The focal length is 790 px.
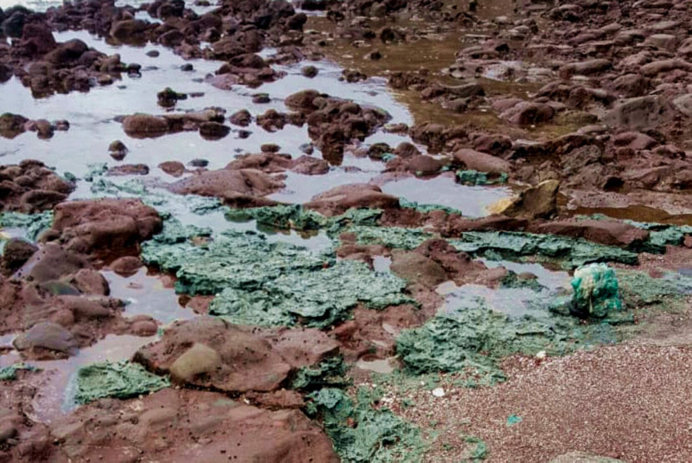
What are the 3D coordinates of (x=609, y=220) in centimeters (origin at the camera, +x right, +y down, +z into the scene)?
(301, -13, 904)

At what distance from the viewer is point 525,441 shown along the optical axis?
16.7 feet

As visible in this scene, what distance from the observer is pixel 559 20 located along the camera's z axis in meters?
24.1

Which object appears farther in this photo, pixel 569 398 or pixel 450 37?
pixel 450 37

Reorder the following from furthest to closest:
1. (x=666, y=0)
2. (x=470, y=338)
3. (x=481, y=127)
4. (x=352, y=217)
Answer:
1. (x=666, y=0)
2. (x=481, y=127)
3. (x=352, y=217)
4. (x=470, y=338)

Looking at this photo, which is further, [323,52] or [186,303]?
[323,52]

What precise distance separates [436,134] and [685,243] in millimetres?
5030

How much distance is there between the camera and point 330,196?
988 cm

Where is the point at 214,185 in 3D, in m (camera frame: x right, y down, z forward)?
(-1.69, -0.59, 10.17)

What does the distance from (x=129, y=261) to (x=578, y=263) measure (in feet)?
15.1

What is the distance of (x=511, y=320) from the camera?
6.87m

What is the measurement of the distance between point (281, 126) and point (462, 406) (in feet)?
28.5

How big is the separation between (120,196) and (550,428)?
6.60 m

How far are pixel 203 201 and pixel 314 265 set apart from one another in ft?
8.17

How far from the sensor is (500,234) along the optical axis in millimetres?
8773

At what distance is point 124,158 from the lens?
38.3 ft

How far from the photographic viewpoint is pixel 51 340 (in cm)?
645

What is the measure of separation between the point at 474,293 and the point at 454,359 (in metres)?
1.37

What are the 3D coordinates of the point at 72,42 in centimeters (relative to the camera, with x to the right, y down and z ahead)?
(-633, -437, 1831)

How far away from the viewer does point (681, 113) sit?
13.2 metres

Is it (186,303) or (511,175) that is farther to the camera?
(511,175)

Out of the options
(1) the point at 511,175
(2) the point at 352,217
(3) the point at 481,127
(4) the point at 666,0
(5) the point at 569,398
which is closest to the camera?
(5) the point at 569,398

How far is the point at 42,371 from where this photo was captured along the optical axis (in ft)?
20.1
